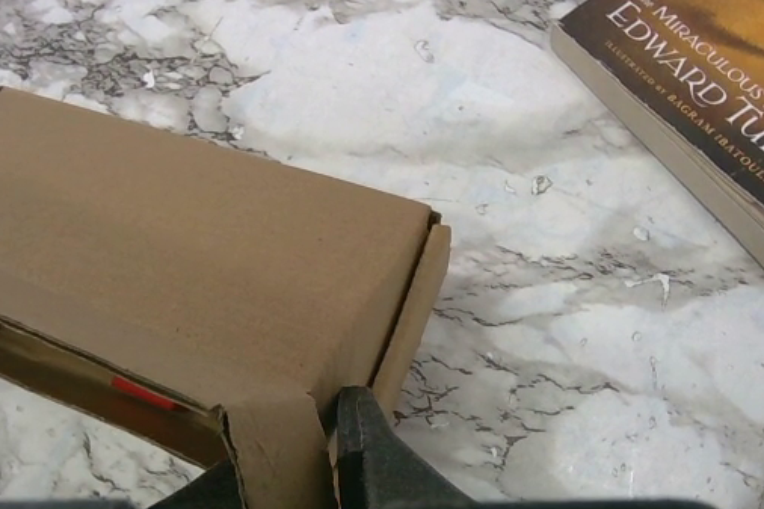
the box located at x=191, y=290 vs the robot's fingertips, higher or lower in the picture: higher
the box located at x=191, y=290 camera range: 5.3 inches
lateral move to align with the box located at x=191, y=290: 1.2 inches left
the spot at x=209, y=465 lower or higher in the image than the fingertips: lower
